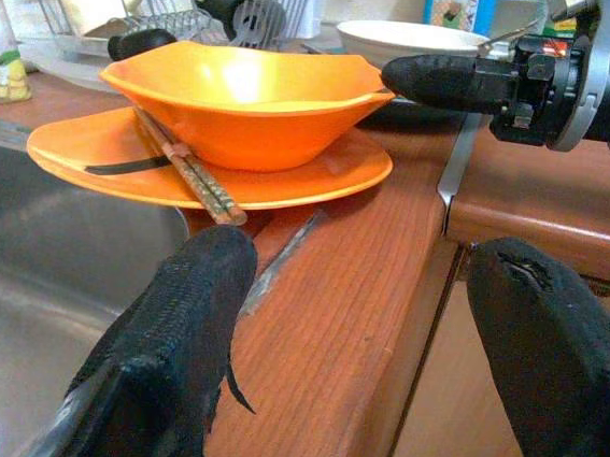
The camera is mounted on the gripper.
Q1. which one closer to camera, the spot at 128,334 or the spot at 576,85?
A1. The spot at 128,334.

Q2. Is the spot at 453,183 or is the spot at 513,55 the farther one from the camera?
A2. The spot at 453,183.

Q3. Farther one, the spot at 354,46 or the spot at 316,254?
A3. The spot at 354,46.

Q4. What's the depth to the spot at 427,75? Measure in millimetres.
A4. About 246 mm.

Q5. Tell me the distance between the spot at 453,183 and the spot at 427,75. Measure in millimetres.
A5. About 97 mm.

